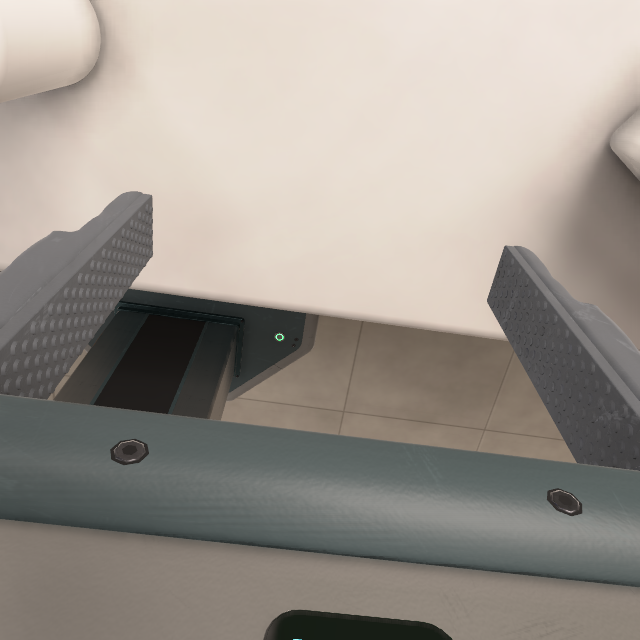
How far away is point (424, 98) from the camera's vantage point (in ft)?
1.35

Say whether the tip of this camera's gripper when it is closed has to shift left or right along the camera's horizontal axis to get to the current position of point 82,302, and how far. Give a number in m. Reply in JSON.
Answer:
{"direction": "left", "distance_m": 0.064}

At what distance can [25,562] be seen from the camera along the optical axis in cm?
5.5

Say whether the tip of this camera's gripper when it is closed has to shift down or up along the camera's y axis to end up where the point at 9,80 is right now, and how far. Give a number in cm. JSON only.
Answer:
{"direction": "up", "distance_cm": 10.1}

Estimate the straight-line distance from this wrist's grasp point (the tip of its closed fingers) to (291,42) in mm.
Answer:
257

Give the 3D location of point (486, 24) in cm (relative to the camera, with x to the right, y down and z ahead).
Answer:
(11.7, -20.7, 38.7)

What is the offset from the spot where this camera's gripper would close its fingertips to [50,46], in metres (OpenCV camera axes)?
(-0.160, -0.134, 0.116)

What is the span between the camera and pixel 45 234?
1.540ft

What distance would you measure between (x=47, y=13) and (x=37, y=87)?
4.2 centimetres

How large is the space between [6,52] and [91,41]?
0.11m

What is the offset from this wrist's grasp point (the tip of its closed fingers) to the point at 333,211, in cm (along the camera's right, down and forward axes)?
(0.8, -6.3, 24.8)

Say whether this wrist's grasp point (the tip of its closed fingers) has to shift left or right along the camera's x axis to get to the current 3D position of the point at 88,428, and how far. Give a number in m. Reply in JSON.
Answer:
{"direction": "left", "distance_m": 0.034}

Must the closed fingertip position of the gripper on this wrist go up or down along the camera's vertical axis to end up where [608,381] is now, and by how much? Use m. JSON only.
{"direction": "down", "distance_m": 0.041}

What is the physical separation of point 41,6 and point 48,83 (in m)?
0.05

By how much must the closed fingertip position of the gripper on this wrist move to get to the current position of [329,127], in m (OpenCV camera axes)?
(0.005, -0.121, 0.216)

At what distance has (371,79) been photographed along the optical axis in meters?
0.41

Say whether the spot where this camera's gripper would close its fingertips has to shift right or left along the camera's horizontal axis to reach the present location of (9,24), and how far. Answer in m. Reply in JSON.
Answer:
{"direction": "left", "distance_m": 0.160}

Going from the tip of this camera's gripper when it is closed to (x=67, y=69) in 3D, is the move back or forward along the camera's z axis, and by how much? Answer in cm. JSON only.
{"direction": "forward", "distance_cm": 15.1}

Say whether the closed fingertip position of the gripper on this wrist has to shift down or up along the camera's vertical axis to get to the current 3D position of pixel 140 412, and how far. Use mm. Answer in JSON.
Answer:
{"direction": "down", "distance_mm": 39}

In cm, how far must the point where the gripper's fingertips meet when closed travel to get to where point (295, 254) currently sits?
26.9
